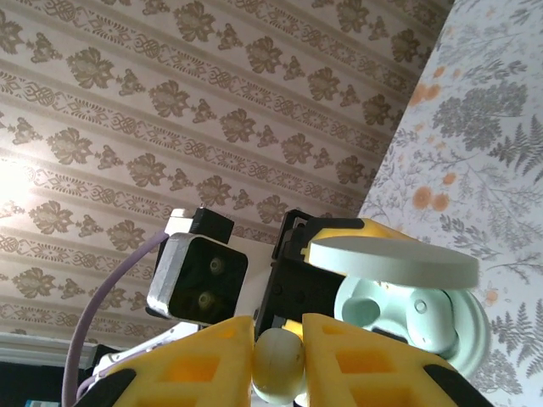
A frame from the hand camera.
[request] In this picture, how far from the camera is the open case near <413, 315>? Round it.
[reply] 12 centimetres
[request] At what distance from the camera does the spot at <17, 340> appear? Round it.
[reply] 66 centimetres
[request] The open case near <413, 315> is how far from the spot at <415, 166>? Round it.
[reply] 53 centimetres
